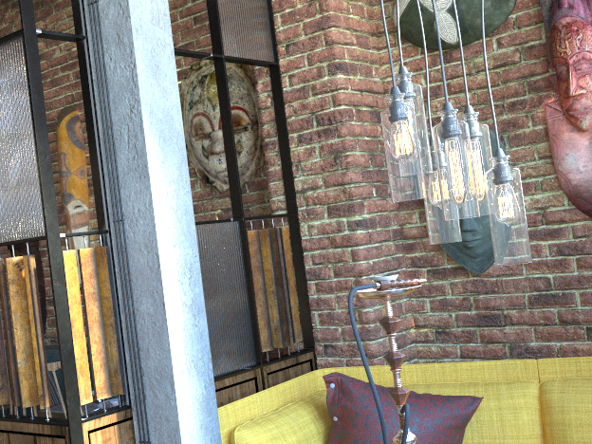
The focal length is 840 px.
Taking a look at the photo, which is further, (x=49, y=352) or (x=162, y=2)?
(x=49, y=352)

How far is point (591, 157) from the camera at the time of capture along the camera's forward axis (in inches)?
133

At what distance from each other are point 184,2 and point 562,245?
89.5 inches

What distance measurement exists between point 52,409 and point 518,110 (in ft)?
7.40

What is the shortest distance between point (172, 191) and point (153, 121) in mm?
234

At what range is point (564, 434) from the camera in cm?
311

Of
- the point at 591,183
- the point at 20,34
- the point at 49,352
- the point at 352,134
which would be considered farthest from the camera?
the point at 49,352

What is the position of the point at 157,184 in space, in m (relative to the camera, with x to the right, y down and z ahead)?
(-0.44, -0.12, 2.66)

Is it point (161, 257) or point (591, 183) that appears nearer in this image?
point (161, 257)

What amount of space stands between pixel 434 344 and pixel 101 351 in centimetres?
166

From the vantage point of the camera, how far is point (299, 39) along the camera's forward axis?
3680mm

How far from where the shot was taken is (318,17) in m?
3.61

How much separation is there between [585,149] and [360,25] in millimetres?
1057

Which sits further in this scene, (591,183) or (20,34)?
(591,183)

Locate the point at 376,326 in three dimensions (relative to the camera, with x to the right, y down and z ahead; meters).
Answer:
(0.32, 0.43, 3.58)

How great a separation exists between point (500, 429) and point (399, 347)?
66 cm

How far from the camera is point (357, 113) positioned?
365cm

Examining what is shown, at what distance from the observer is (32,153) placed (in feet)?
8.48

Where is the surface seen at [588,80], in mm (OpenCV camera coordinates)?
(1051, -519, 3311)

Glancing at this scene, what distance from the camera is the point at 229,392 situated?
3.21 m

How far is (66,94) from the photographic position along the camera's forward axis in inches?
199

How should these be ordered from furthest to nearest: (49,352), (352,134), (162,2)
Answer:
1. (49,352)
2. (352,134)
3. (162,2)

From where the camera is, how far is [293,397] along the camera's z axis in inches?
132
